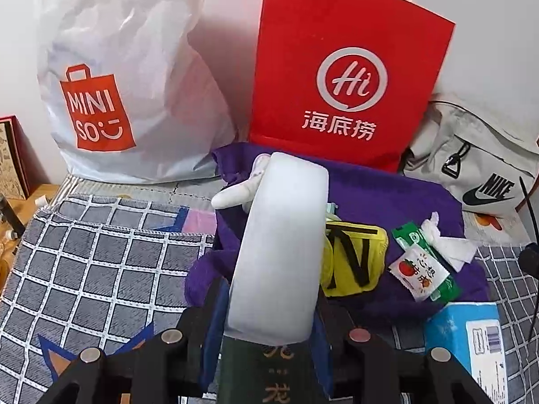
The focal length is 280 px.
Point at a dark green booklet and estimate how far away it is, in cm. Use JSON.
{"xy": [272, 401], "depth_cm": 15.4}
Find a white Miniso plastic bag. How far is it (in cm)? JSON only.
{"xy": [138, 109], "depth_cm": 22.8}
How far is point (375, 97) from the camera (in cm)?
29.7
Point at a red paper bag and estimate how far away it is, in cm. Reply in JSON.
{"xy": [349, 58], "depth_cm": 26.2}
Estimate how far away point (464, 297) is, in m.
0.268
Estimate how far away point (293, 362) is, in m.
0.174
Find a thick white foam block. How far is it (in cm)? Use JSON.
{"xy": [277, 276], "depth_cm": 9.7}
